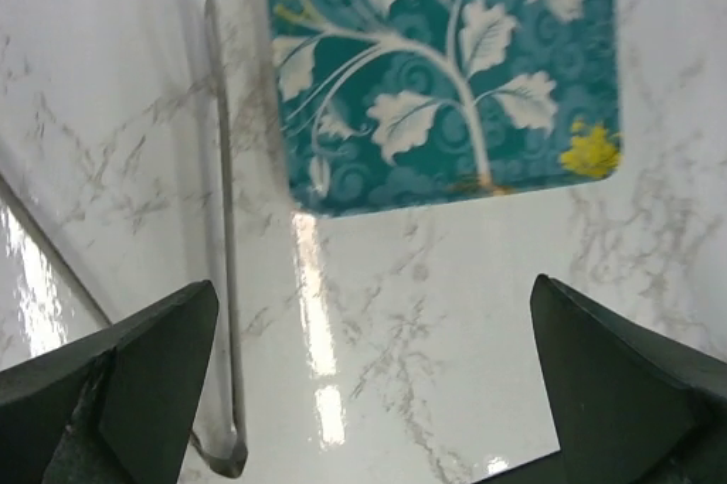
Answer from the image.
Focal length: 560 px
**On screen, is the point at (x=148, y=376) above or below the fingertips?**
below

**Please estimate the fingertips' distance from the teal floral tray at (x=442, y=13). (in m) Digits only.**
0.275

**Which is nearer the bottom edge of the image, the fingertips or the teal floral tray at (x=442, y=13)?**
the fingertips

